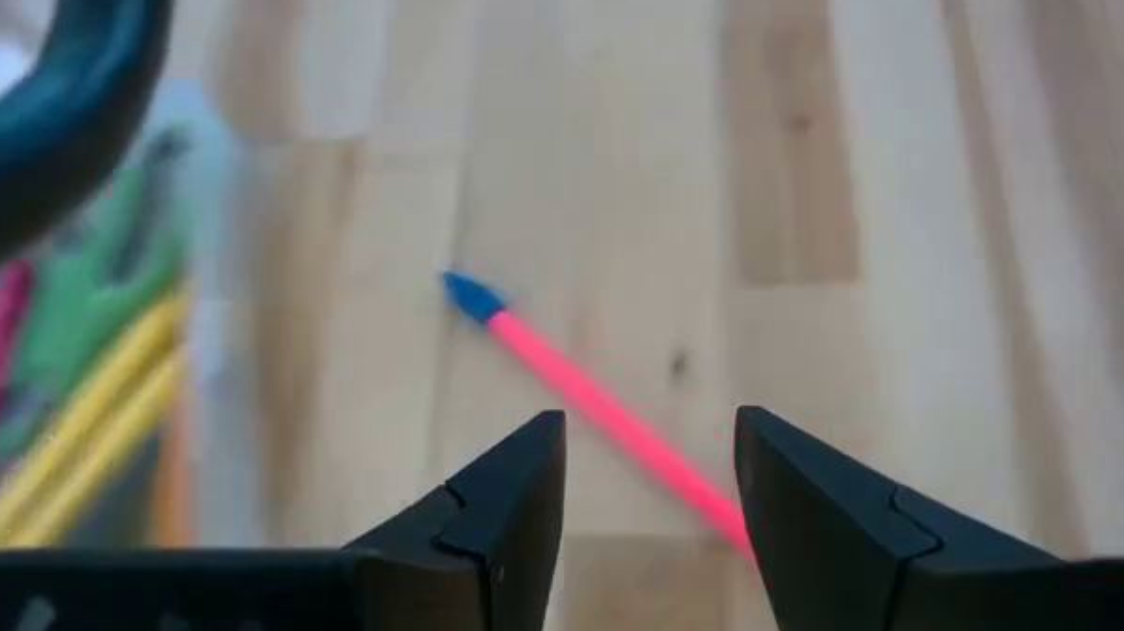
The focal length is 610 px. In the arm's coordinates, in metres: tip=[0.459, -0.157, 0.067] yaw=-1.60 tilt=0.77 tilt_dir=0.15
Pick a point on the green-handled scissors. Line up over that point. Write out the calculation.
Green-handled scissors: at (115, 254)
Going straight down, the gripper lands at: (677, 494)
Offset right in the picture ≈ -0.178 m
Offset up in the picture ≈ 0.077 m
Picture right, in the arm's axes = (cos(yaw), sin(yaw)) = (cos(-1.60), sin(-1.60)) = (-0.029, -1.000)
Picture up, in the arm's axes = (-sin(yaw), cos(yaw)) = (1.000, -0.029)
Move = offset right * picture right + offset up * picture up = -0.178 * (-0.029, -1.000) + 0.077 * (1.000, -0.029) = (0.082, 0.176) m
Goal = tip + move = (0.459, -0.157) + (0.082, 0.176) = (0.541, 0.019) m
Length of the move = sqrt(0.082^2 + 0.176^2) = 0.194 m
Lined up before the move (within 0.02 m)? 0.194 >= 0.02, so no
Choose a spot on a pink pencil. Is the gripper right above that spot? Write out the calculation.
Pink pencil: at (474, 297)
Going straight down, the gripper lands at: (677, 494)
Offset right in the picture ≈ -0.060 m
Offset up in the picture ≈ 0.060 m
Picture right, in the arm's axes = (cos(yaw), sin(yaw)) = (cos(-1.60), sin(-1.60)) = (-0.029, -1.000)
Picture up, in the arm's axes = (-sin(yaw), cos(yaw)) = (1.000, -0.029)
Move = offset right * picture right + offset up * picture up = -0.060 * (-0.029, -1.000) + 0.060 * (1.000, -0.029) = (0.062, 0.058) m
Goal = tip + move = (0.459, -0.157) + (0.062, 0.058) = (0.521, -0.099) m
Length of the move = sqrt(0.062^2 + 0.058^2) = 0.085 m
Lined up (within 0.02 m)? 0.085 >= 0.02, so no
